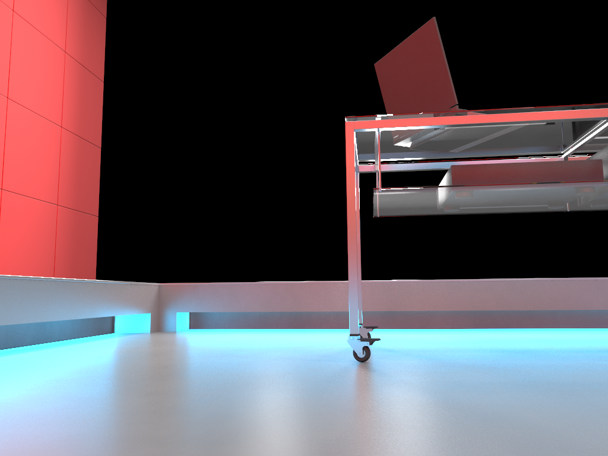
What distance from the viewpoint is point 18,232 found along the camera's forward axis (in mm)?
2893

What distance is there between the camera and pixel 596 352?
5.28ft

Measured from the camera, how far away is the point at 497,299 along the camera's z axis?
8.42ft

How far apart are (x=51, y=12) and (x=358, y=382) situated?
3184 millimetres

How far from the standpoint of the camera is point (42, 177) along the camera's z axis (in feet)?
10.2

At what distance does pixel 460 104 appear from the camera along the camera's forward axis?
352 cm

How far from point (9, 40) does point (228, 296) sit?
1834 mm

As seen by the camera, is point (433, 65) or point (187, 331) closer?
point (433, 65)

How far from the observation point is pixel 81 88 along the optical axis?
11.7ft

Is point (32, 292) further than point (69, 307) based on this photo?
No

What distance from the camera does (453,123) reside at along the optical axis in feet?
4.83

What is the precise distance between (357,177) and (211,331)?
123 centimetres

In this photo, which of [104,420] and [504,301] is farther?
[504,301]

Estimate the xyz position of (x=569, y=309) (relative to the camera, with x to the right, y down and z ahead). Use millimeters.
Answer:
(1271, 391, 2519)

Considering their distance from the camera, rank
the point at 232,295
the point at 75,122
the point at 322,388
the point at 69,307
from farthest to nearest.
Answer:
the point at 75,122 → the point at 232,295 → the point at 69,307 → the point at 322,388

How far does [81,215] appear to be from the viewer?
3.53 meters

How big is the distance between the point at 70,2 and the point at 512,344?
133 inches

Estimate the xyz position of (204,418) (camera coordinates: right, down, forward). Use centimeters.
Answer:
(-15, 28, 79)

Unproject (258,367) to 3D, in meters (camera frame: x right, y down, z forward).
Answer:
(-0.12, 0.36, 1.35)

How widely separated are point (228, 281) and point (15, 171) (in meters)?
1.43

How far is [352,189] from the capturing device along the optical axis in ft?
4.86

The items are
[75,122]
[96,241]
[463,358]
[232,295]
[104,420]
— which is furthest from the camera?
[96,241]

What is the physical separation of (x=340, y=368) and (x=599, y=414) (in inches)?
24.9
